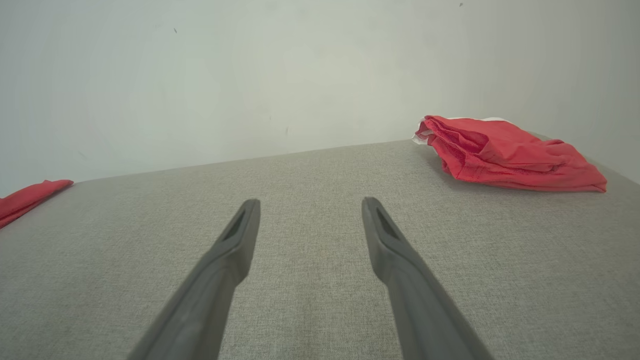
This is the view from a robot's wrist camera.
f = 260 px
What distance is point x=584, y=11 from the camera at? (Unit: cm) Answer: 48.4
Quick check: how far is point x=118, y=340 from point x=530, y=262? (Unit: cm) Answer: 33.8
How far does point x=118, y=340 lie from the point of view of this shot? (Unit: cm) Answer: 18.6
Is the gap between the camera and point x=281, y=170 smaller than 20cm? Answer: No
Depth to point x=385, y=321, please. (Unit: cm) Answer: 17.2
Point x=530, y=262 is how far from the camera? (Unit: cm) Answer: 19.5
